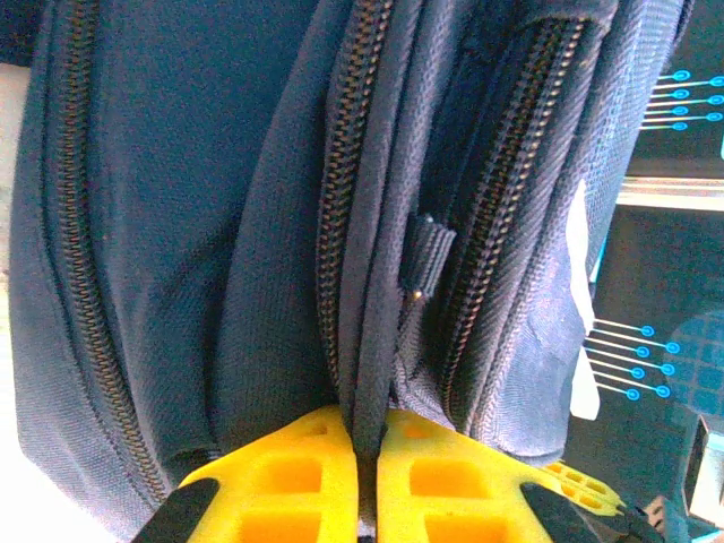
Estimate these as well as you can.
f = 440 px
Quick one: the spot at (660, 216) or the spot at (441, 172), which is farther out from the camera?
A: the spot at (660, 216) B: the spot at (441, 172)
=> A: the spot at (660, 216)
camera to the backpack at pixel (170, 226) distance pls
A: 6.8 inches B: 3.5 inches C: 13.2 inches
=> B: 3.5 inches
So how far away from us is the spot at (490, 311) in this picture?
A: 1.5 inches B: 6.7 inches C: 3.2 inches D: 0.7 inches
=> C: 3.2 inches
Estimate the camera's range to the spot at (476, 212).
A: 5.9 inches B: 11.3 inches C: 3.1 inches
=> C: 3.1 inches
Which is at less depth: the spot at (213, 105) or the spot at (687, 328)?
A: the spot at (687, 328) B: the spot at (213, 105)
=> B: the spot at (213, 105)
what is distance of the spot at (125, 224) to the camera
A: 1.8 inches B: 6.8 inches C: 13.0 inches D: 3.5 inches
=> D: 3.5 inches
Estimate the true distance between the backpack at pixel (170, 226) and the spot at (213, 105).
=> 1.0 inches
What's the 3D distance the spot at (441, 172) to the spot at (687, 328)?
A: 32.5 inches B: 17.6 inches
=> A: 32.5 inches
